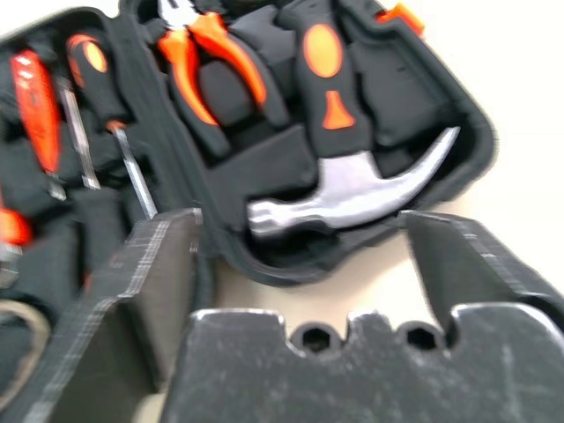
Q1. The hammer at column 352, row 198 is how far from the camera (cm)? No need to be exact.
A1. Around 16 cm.

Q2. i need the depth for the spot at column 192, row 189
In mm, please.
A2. Around 172 mm.

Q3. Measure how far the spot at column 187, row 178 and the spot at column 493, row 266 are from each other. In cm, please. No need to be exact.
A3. Around 14 cm.

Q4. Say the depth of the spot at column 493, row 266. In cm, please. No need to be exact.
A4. Around 6 cm.

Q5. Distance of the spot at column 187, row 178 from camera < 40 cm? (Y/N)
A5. Y.

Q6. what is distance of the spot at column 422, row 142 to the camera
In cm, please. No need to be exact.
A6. Around 17 cm.

